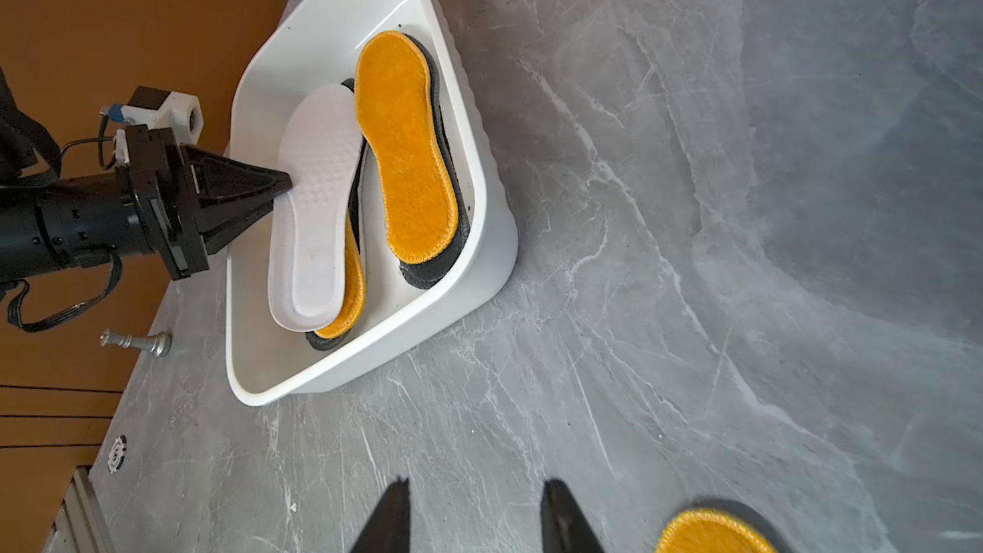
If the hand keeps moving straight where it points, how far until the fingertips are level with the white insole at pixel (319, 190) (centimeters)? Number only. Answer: 30.8
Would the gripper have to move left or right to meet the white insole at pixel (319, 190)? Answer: left
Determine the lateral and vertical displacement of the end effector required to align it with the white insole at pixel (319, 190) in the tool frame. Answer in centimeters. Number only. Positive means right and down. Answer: [-13.8, 4.4]
